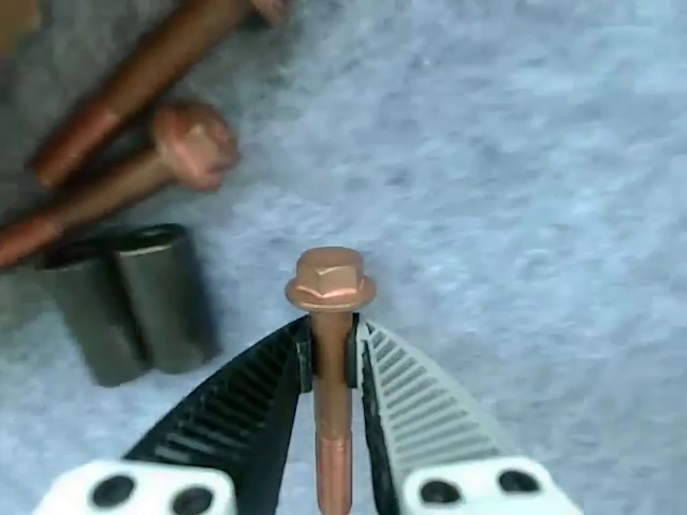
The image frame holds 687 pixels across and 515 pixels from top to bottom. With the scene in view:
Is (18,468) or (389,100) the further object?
(18,468)

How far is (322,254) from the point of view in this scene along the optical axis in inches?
4.53

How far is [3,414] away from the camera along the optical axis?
14.6cm

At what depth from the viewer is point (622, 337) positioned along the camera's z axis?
0.128 m

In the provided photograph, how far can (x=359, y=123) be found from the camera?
4.23 inches

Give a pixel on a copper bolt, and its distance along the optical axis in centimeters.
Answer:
(330, 282), 10.8 centimeters

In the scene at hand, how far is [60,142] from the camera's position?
10.6 centimetres

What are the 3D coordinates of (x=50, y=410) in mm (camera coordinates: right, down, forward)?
(-87, 46, 145)

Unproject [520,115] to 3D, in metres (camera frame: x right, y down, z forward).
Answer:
(0.038, -0.031, 0.105)

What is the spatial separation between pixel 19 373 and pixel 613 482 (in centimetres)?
18.0

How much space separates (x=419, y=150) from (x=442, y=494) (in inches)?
2.74

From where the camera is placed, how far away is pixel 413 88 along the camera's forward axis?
4.09 inches

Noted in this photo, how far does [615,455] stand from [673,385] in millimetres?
28

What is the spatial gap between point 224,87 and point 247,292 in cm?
5.0

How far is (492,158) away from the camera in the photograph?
109 mm

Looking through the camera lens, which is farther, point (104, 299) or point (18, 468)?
point (18, 468)

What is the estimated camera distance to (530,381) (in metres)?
0.134

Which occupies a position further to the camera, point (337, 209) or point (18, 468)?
point (18, 468)
